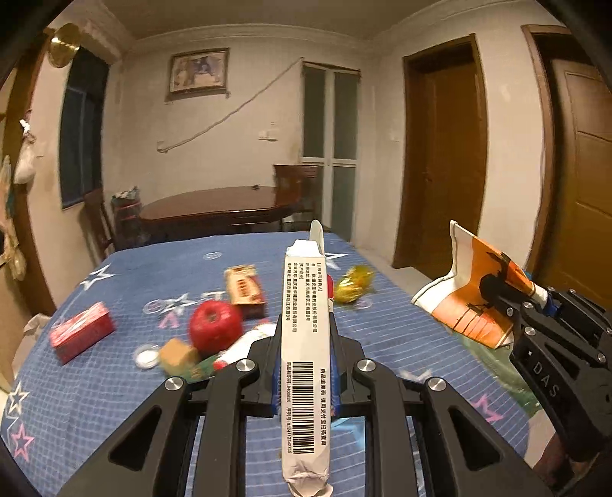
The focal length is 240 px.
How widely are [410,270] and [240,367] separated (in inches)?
89.69

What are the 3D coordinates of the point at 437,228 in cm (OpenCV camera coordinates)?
(112.0, -27.9, 176.6)

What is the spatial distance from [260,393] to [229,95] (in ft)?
7.57

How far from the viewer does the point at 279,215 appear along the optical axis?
3.763ft

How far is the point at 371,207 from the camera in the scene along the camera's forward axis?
95.71 inches

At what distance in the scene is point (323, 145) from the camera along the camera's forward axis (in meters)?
2.14

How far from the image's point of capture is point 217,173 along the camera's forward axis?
192.5 cm

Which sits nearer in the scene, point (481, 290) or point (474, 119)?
point (481, 290)

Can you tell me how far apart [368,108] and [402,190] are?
99.8 centimetres

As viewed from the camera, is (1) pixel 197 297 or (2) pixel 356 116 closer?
(1) pixel 197 297

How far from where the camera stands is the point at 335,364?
3.14 inches

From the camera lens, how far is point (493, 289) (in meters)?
0.12

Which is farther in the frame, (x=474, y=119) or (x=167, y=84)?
(x=167, y=84)

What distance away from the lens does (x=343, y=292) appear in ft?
1.27

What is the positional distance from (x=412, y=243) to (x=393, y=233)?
211mm

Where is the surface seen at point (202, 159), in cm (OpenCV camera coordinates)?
(-93.2, -91.8, 183.6)

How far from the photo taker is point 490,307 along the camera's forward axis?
0.12m

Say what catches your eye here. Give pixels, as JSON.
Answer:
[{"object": "blue table", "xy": [115, 398]}]
